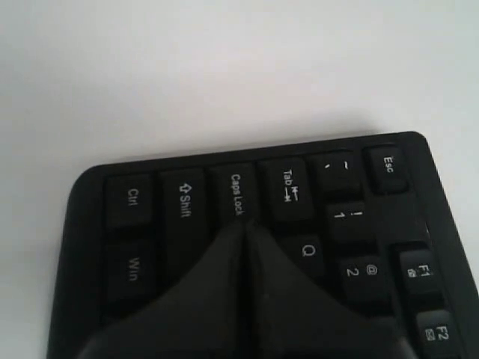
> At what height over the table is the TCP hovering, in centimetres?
2
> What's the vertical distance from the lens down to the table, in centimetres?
14
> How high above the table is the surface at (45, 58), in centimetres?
0
